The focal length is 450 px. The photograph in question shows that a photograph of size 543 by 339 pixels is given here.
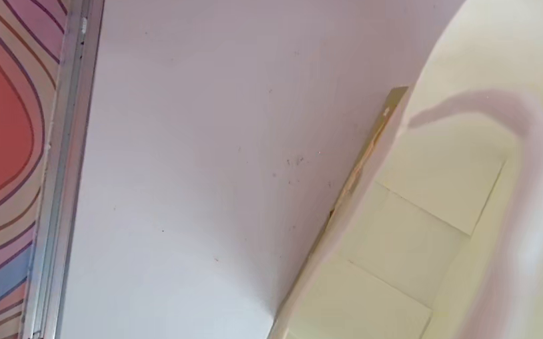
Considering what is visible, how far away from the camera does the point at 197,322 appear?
394 millimetres

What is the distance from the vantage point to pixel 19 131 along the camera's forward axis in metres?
0.432

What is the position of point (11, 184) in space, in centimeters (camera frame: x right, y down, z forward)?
(-23.7, 1.1, 43.1)

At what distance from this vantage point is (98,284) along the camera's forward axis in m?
0.409

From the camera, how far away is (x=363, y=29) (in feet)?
1.259

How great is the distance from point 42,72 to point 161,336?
0.262 meters

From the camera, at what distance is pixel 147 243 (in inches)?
15.91

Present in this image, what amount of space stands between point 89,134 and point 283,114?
17.6 cm

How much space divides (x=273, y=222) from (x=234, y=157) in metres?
0.062

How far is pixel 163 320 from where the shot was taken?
39.9 centimetres

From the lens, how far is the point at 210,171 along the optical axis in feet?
1.307

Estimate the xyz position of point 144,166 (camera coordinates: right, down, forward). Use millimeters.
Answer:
(-111, -4, 407)

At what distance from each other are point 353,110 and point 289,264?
13.5cm

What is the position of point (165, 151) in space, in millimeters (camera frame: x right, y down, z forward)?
(-93, -16, 405)

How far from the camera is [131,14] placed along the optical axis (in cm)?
41.5

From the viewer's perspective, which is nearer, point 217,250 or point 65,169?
point 217,250

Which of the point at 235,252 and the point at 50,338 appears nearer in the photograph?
the point at 235,252

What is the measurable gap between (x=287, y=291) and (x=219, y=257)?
0.064 m

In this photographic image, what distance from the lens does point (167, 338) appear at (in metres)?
0.398

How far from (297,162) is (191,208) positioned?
0.326 ft
